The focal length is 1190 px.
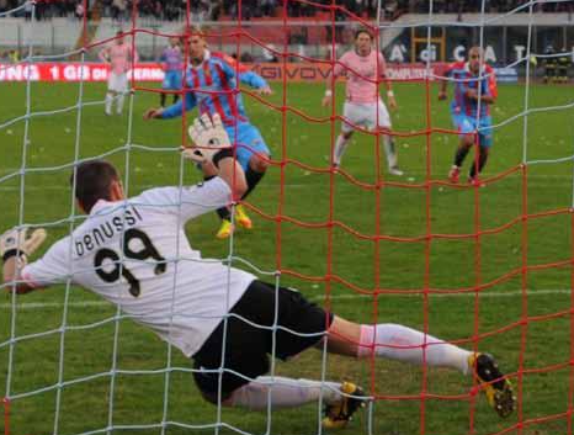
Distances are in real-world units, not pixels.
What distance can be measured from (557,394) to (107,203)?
284 centimetres

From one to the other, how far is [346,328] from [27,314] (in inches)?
131

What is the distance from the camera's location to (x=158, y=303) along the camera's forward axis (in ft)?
18.4

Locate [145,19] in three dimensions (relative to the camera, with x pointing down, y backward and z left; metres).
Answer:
(-6.28, -37.62, 4.46)

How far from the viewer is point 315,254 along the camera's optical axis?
1071 cm

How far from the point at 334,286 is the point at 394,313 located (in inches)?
42.4

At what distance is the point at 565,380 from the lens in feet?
23.1

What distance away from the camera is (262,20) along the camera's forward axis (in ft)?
142

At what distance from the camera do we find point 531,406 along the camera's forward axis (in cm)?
652

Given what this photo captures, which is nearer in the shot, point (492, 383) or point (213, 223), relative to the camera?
point (492, 383)

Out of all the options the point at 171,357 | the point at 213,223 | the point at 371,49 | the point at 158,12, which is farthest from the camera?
the point at 158,12

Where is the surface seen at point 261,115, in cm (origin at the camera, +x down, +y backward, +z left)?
(-233, -2711, 58)

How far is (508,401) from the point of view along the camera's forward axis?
6.07m

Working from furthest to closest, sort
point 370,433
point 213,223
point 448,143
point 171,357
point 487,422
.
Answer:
point 448,143, point 213,223, point 171,357, point 487,422, point 370,433

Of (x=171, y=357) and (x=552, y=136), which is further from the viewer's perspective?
(x=552, y=136)

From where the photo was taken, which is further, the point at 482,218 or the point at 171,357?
the point at 482,218

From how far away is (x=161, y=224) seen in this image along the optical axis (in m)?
5.55

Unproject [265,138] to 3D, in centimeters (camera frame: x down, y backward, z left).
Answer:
(-143, -2162, 39)

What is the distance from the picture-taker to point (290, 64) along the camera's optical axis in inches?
1642

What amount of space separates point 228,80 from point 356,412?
582 centimetres

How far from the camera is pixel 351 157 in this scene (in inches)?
750

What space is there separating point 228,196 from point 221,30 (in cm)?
3402

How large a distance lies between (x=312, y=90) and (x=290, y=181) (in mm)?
19582
